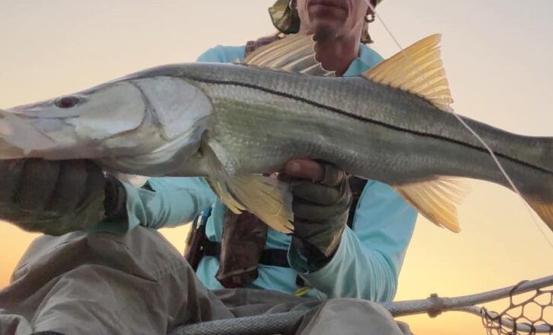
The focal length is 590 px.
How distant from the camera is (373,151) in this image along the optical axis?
8.18ft

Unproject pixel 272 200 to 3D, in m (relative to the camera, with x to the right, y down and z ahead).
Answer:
(-0.01, 0.13, 2.37)

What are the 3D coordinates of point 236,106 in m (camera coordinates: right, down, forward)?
(-0.16, -0.24, 2.33)

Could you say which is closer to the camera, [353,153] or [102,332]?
[102,332]

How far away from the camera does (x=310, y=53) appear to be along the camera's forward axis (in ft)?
8.53

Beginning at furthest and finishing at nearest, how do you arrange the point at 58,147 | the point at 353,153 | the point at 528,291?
1. the point at 528,291
2. the point at 353,153
3. the point at 58,147

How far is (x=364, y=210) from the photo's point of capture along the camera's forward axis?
11.6ft

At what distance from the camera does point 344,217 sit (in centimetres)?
264

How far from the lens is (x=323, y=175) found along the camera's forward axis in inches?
96.0

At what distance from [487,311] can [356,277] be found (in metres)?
1.13

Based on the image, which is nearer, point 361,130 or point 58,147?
point 58,147

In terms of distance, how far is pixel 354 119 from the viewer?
2.47m

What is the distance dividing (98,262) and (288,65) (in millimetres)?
1125

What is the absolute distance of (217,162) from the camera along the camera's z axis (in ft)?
7.53

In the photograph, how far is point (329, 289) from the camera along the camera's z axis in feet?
9.41

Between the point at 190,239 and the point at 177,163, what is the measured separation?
1496 mm

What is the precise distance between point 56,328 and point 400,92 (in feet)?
5.36

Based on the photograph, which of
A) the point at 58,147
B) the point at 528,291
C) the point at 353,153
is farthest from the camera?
the point at 528,291

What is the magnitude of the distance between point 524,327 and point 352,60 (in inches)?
83.2

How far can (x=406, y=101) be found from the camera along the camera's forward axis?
2569 mm

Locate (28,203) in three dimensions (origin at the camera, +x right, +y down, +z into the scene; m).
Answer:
(-0.86, 0.12, 2.11)

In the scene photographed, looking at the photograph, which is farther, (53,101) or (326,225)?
(326,225)

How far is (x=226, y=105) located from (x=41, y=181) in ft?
2.35
